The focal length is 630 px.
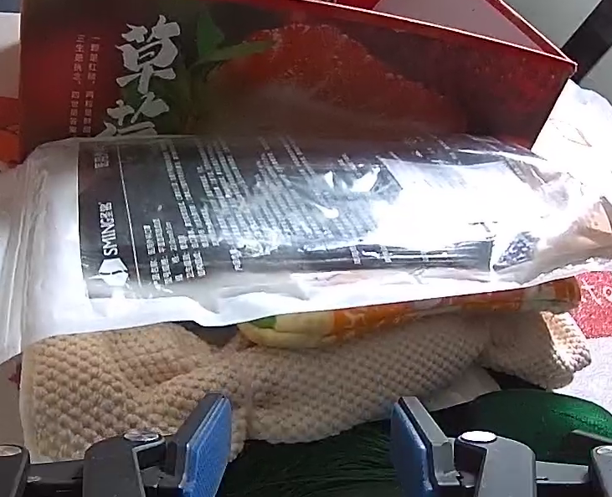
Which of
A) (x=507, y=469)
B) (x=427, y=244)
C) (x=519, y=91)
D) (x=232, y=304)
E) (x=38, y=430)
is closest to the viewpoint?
(x=507, y=469)

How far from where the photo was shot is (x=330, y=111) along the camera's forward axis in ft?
1.07

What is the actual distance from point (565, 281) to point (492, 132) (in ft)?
0.40

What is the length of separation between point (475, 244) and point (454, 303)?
0.03 metres

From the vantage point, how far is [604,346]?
0.36m

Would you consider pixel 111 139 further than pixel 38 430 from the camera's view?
Yes

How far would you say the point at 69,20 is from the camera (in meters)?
0.25

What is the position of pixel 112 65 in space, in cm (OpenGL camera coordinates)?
(-9.0, 8.6, -27.5)

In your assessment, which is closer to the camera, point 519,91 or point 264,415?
point 264,415

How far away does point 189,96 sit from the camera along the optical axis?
0.30 m

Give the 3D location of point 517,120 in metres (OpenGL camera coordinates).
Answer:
(0.130, 0.079, -0.364)

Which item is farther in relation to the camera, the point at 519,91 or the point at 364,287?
the point at 519,91

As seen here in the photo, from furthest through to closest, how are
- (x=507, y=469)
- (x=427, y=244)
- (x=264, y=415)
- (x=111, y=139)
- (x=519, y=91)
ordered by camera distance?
1. (x=519, y=91)
2. (x=111, y=139)
3. (x=427, y=244)
4. (x=264, y=415)
5. (x=507, y=469)

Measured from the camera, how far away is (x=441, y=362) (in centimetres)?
25.4

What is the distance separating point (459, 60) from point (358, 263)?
16.0cm

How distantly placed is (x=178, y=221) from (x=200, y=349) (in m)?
0.05

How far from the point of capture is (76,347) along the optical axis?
0.603 ft

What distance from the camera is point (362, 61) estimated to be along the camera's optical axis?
1.012 ft

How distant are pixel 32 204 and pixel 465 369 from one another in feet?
0.64

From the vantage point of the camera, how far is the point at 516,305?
0.27 meters

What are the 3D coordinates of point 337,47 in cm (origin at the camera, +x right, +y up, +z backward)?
(1.6, 10.0, -29.9)

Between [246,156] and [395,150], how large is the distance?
0.244ft

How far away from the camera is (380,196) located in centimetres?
25.7
